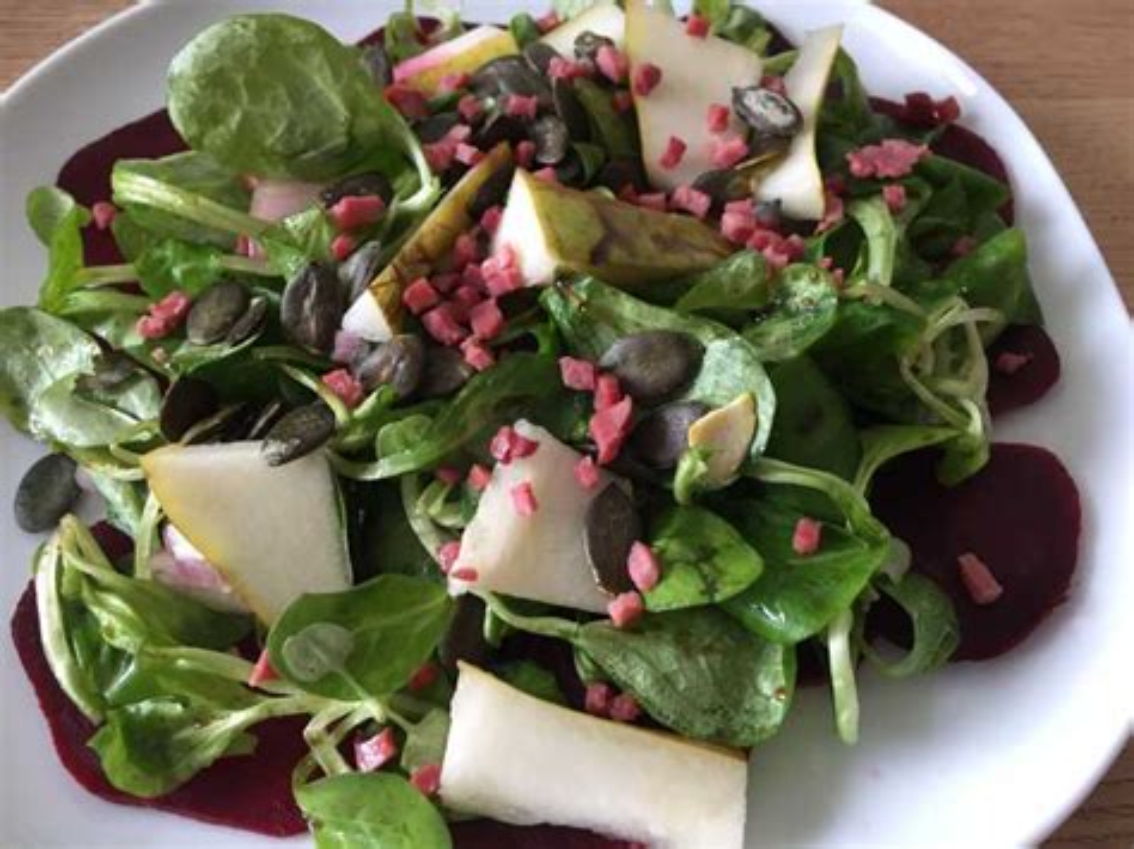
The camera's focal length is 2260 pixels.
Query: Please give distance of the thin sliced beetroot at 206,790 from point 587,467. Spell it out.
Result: seven centimetres
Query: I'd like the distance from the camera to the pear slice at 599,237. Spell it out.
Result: thirty-two centimetres
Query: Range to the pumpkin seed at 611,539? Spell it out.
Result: thirty centimetres
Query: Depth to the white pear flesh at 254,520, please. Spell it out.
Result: thirty-one centimetres
